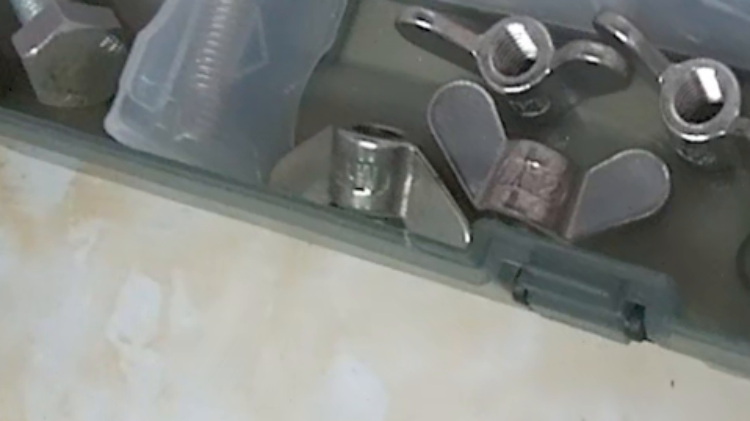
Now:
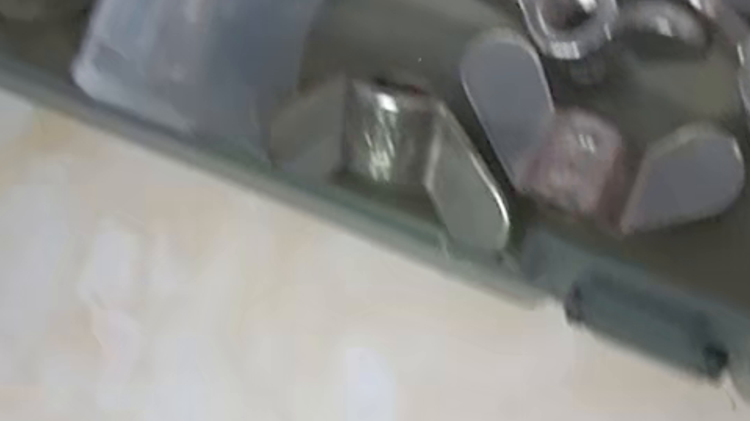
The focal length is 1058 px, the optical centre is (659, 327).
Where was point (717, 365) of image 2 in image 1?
[638, 321]
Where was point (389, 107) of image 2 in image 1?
[368, 148]
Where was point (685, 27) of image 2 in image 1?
[610, 57]
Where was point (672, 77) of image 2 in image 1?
[606, 110]
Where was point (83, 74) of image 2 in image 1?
[111, 124]
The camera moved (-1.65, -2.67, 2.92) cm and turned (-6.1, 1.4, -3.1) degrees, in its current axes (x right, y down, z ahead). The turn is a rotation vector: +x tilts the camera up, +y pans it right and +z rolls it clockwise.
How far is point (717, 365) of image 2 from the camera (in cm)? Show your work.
Match in image 1: (638, 321)
Lens distortion: small
Corrected for the turn = (638, 321) rotated by (6.1, -1.4, 3.1) degrees = (615, 206)
Disparity in y = 206 - 365 = -159 px
Pixels from centre = 206 - 327 = -121 px
Depth = (focal length × move down - pixels from centre × move ahead) / disparity = (1058 × (-2.67) - (-121) × 2.92) / (-159) = (-2824.86 - (-353.32)) / (-159) = -2471.54 / (-159) = 15.5 cm
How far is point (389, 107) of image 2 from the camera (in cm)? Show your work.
Match in image 1: (368, 148)
Lens distortion: small, but non-square pixels can throw off triangulation
Depth ≈ 19.5 cm
